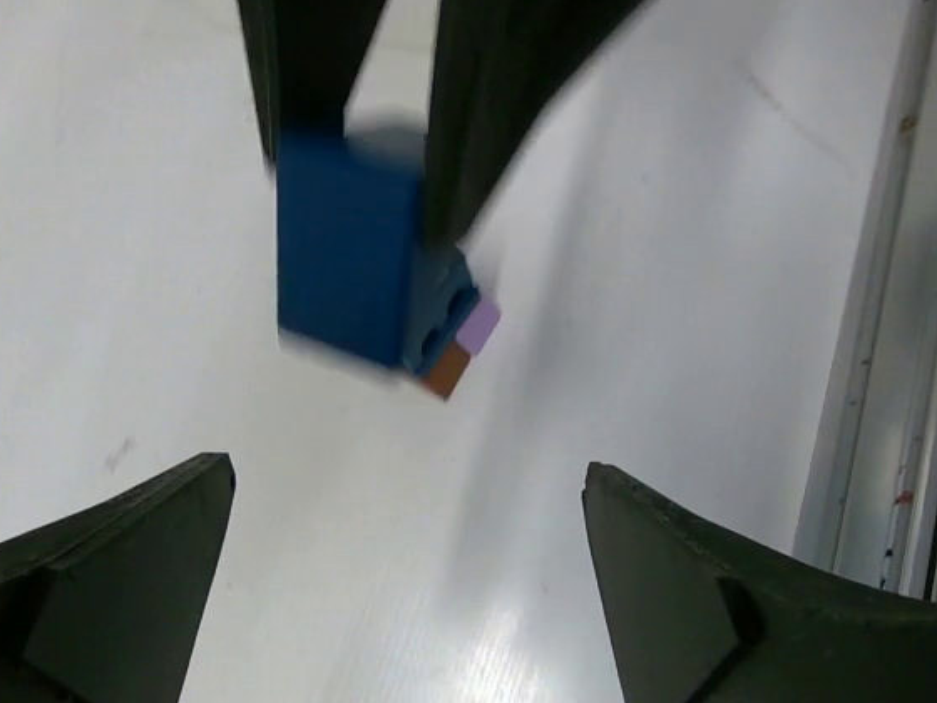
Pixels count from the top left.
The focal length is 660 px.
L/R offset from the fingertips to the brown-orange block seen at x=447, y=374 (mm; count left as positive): -14
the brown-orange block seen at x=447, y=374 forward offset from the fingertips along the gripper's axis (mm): 165
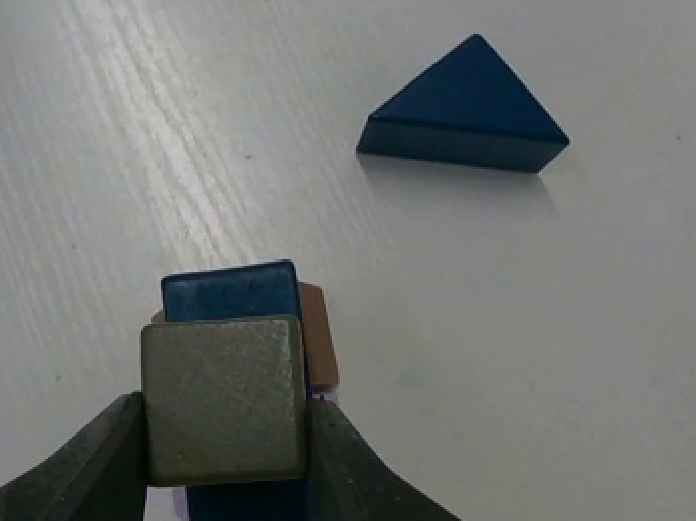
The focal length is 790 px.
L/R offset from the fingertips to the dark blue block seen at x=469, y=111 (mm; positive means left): -64
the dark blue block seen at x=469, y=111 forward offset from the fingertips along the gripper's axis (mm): 102
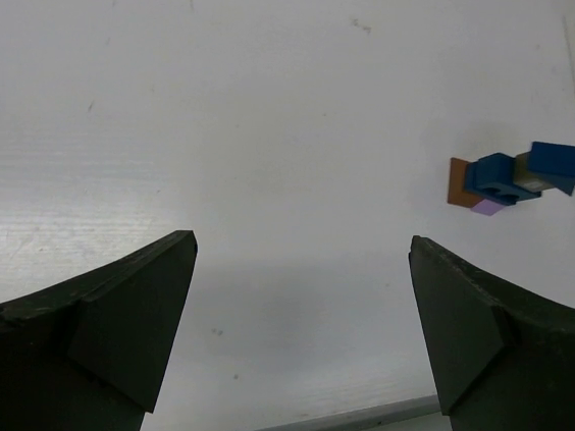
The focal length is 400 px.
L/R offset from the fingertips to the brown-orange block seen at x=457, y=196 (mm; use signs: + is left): -153
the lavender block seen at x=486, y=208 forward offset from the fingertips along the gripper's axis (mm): 187
